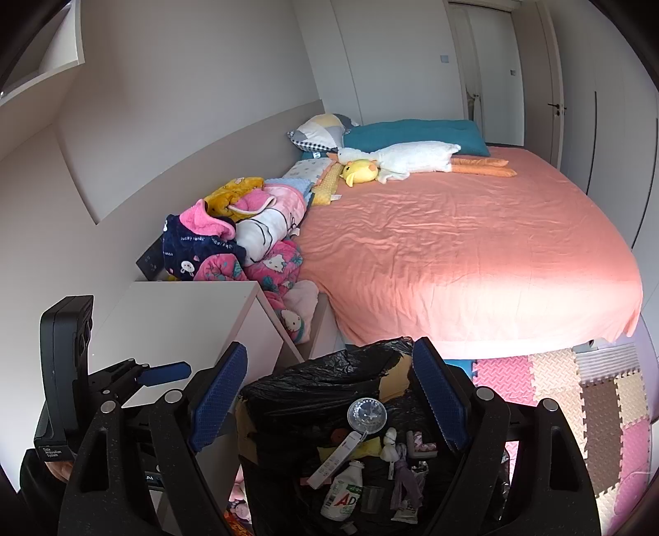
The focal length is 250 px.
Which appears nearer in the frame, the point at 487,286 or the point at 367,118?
the point at 487,286

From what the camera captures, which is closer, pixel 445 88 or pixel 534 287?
pixel 534 287

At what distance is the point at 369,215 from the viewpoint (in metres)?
1.076

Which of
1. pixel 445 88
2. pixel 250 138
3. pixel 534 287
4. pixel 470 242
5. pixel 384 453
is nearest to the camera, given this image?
pixel 384 453

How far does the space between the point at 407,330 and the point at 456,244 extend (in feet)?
1.157

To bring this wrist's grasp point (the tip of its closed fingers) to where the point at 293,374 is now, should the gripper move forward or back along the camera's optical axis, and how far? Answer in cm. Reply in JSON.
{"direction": "forward", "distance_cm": 27.0}

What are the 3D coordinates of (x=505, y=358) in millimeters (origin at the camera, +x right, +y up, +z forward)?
(769, -354, 870)

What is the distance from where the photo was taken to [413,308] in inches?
31.03

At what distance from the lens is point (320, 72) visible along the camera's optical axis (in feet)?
6.629

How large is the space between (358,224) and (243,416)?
850mm

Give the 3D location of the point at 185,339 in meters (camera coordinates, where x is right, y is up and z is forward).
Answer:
(-0.254, -0.109, 0.383)

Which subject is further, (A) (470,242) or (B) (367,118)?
(B) (367,118)

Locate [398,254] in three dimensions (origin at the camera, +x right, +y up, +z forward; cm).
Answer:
(23.9, 8.1, 85.7)

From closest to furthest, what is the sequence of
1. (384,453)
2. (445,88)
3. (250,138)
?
(384,453) → (250,138) → (445,88)

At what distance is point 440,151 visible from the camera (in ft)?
3.945

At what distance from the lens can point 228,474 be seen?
0.311m

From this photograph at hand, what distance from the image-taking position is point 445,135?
135.8 cm

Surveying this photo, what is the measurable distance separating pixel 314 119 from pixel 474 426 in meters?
2.035

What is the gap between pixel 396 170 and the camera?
130.8 centimetres

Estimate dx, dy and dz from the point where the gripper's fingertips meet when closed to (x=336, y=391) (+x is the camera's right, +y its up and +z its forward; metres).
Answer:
(0.011, -0.169, 0.297)

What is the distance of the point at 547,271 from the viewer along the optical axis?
61.9 cm

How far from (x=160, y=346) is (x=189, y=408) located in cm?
41.6

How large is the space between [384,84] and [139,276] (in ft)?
8.858

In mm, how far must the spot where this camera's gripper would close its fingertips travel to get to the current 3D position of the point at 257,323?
355

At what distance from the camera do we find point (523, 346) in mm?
759

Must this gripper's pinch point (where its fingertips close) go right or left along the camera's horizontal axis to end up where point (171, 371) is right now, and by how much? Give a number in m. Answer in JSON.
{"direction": "left", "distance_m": 0.154}

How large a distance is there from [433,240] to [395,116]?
2.114m
